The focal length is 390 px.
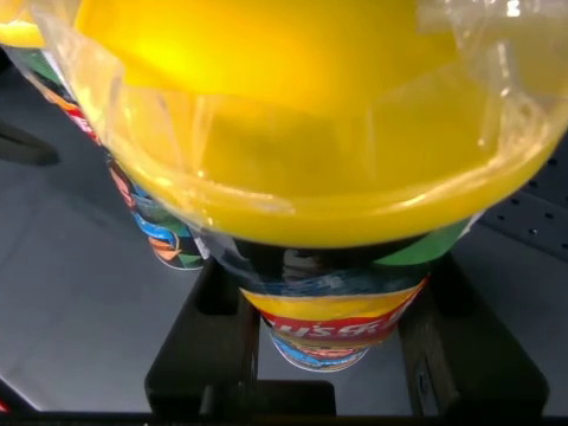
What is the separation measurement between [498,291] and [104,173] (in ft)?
1.087

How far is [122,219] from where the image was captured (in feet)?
1.033

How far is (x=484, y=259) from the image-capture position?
287 millimetres

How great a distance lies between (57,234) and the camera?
12.14 inches

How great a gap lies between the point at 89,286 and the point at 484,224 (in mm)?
303

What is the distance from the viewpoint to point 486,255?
0.290 metres

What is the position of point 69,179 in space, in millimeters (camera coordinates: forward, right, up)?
(340, -187, 29)

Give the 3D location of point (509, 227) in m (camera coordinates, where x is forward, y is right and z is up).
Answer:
(0.291, 0.171, -0.011)

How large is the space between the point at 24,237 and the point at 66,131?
117mm

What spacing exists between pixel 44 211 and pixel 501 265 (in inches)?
14.29

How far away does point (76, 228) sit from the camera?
311mm

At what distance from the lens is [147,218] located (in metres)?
0.214

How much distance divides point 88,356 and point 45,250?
0.326 feet

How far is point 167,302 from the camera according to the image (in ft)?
0.884

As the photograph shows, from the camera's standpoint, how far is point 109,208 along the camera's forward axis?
1.054ft

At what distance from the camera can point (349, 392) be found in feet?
0.772

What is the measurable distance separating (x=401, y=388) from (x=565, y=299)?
139mm

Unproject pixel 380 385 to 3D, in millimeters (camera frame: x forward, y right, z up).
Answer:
(237, 59, -106)
